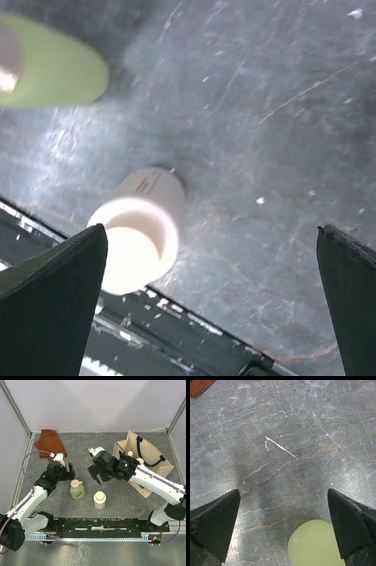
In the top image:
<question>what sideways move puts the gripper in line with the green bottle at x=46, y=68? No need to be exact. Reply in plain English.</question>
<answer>106 millimeters to the left to line up with the green bottle at x=46, y=68.</answer>
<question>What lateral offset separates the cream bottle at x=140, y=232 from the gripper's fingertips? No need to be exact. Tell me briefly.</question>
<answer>Probably 46 millimeters to the left.</answer>
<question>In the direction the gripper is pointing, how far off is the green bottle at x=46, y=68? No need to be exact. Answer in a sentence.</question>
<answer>That'd be 131 millimeters.</answer>
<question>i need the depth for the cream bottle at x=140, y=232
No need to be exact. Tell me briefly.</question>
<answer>Looks like 235 millimeters.</answer>
